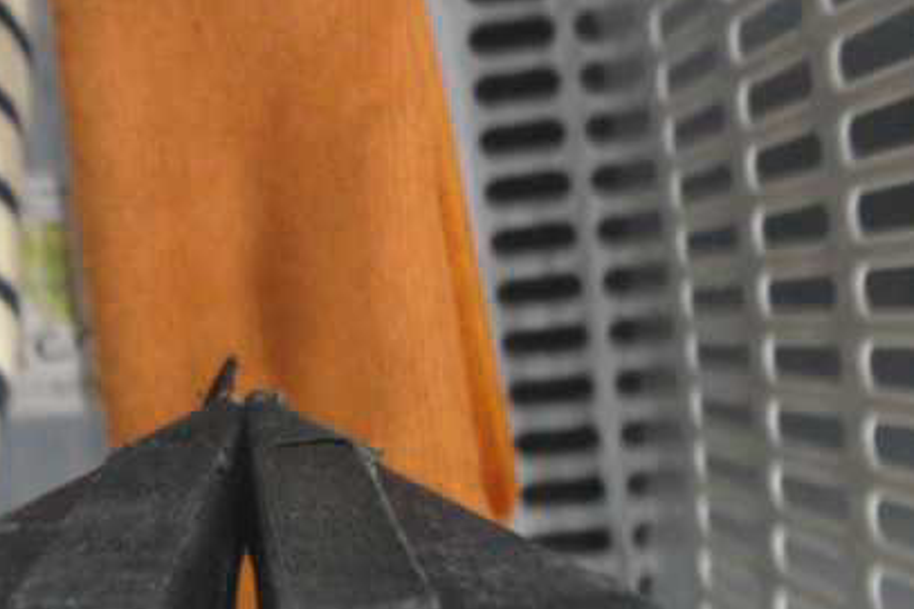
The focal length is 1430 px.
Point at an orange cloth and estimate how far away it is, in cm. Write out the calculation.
Pixel: (263, 174)
Edge pixels: (84, 262), (465, 194)
Size in the image = sqrt((465 - 84)^2 + (262 - 194)^2) = 387 px
Actual size: about 7.9 cm
Depth = focal length * actual size / size in the image = 1430 * 7.9 / 387 = 29.2 cm
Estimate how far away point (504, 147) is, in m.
0.39
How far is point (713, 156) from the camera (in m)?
0.34
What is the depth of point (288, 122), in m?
0.28
